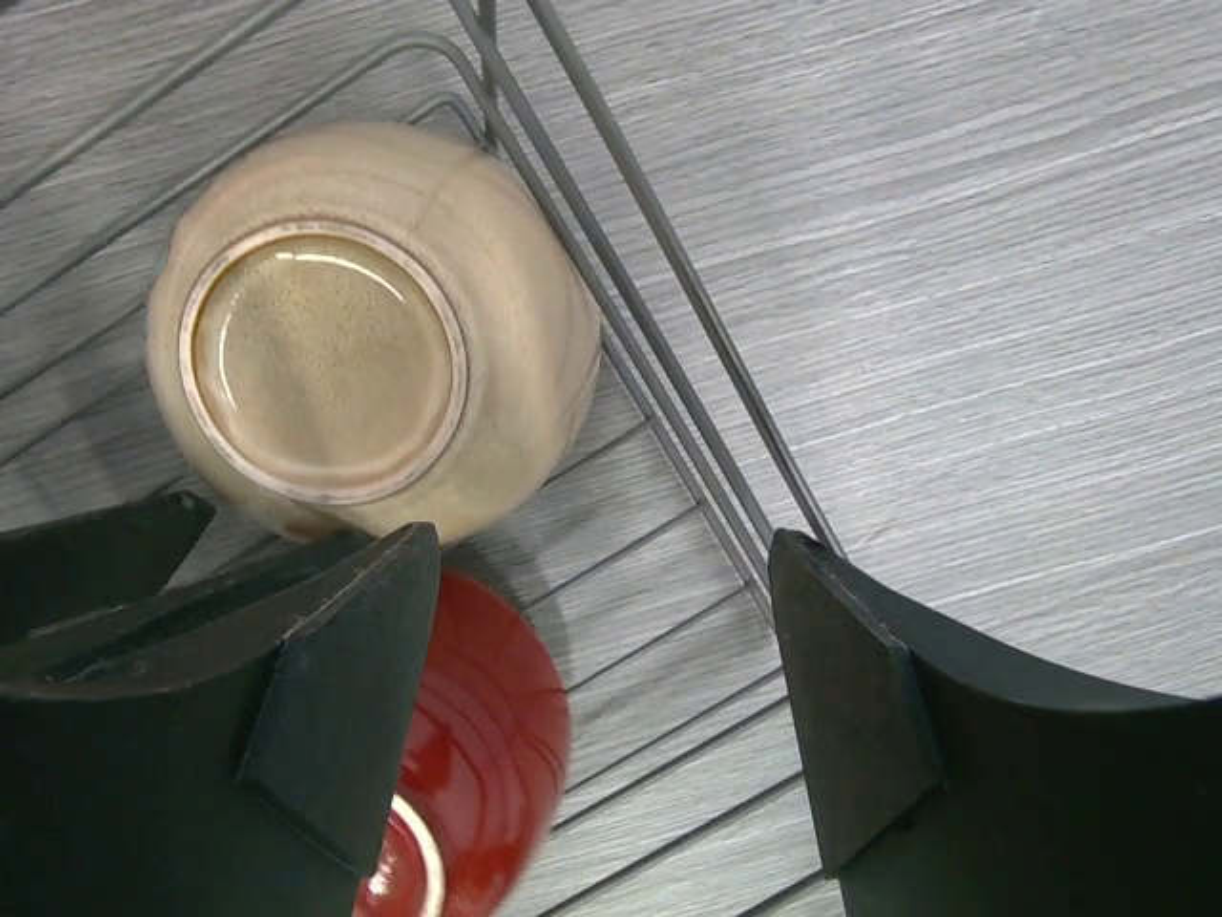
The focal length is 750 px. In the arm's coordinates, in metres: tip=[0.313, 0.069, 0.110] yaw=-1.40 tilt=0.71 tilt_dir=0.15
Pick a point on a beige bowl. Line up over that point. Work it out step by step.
Beige bowl: at (375, 316)
Where the gripper would land: (599, 465)
Gap right in the image ≈ -0.045 m
Gap up in the image ≈ 0.045 m
Image right, in the arm's axes = (cos(yaw), sin(yaw)) = (cos(-1.40), sin(-1.40)) = (0.170, -0.985)
Image up, in the arm's axes = (-sin(yaw), cos(yaw)) = (0.985, 0.170)
Move = gap right × image right + gap up × image up = -0.045 × (0.170, -0.985) + 0.045 × (0.985, 0.170) = (0.037, 0.052) m
Target = tip + move = (0.313, 0.069) + (0.037, 0.052) = (0.350, 0.121) m
Distance to move = √(0.037² + 0.052²) = 0.064 m
Already lined up (within 0.02 m)? 0.064 ≥ 0.02, so no
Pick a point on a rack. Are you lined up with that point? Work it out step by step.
Rack: at (652, 411)
Where the gripper would land: (599, 465)
Gap right in the image ≈ 0.016 m
Gap up in the image ≈ 0.017 m
Image right, in the arm's axes = (cos(yaw), sin(yaw)) = (cos(-1.40), sin(-1.40)) = (0.170, -0.985)
Image up, in the arm's axes = (-sin(yaw), cos(yaw)) = (0.985, 0.170)
Move = gap right × image right + gap up × image up = 0.016 × (0.170, -0.985) + 0.017 × (0.985, 0.170) = (0.019, -0.013) m
Target = tip + move = (0.313, 0.069) + (0.019, -0.013) = (0.332, 0.056) m
Distance to move = √(0.019² + (-0.013)²) = 0.023 m
Lined up (within 0.02 m)? 0.023 ≥ 0.02, so no
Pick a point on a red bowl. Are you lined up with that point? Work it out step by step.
Red bowl: at (485, 759)
Where the gripper would land: (599, 465)
Gap right in the image ≈ -0.028 m
Gap up in the image ≈ -0.062 m
Image right, in the arm's axes = (cos(yaw), sin(yaw)) = (cos(-1.40), sin(-1.40)) = (0.170, -0.985)
Image up, in the arm's axes = (-sin(yaw), cos(yaw)) = (0.985, 0.170)
Move = gap right × image right + gap up × image up = -0.028 × (0.170, -0.985) + (-0.062) × (0.985, 0.170) = (-0.066, 0.017) m
Target = tip + move = (0.313, 0.069) + (-0.066, 0.017) = (0.247, 0.086) m
Distance to move = √((-0.066)² + 0.017²) = 0.068 m
Lined up (within 0.02 m)? 0.068 ≥ 0.02, so no
